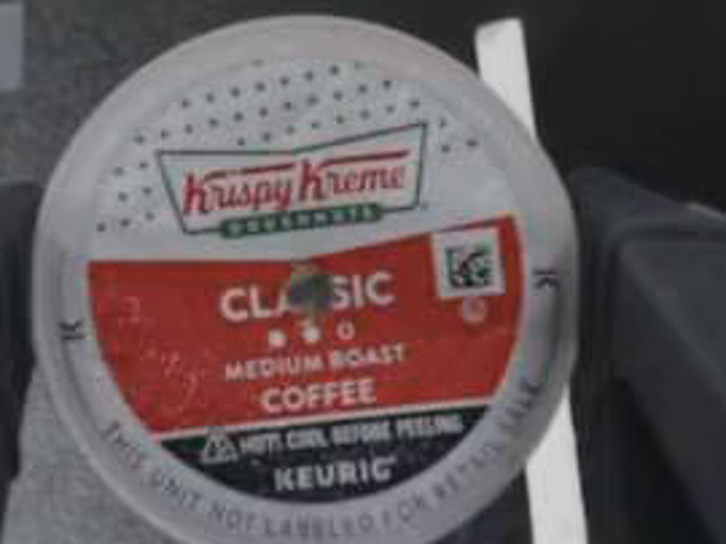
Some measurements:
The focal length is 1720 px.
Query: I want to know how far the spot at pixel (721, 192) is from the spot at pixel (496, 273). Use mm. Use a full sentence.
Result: The straight-line distance between the spot at pixel (721, 192) and the spot at pixel (496, 273) is 206 mm.
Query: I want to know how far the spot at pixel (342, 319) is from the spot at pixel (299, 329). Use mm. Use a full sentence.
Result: The straight-line distance between the spot at pixel (342, 319) and the spot at pixel (299, 329) is 3 mm.
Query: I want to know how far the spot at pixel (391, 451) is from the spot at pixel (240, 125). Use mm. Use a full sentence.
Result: The straight-line distance between the spot at pixel (391, 451) and the spot at pixel (240, 125) is 25 mm.
